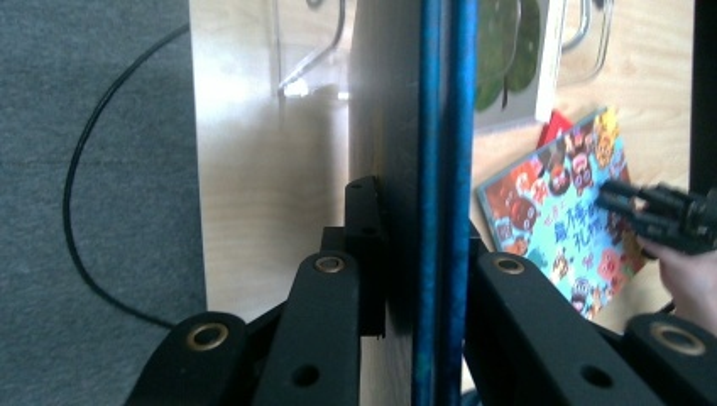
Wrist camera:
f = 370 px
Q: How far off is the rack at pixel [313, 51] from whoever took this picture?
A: around 34.3 cm
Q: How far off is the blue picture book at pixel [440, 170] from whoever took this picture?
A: around 6.4 cm
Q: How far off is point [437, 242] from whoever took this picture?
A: around 6.6 cm
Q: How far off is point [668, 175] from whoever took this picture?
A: around 62.3 cm
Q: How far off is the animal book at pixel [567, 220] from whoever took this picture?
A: around 47.9 cm
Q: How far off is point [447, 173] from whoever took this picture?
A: around 6.4 cm
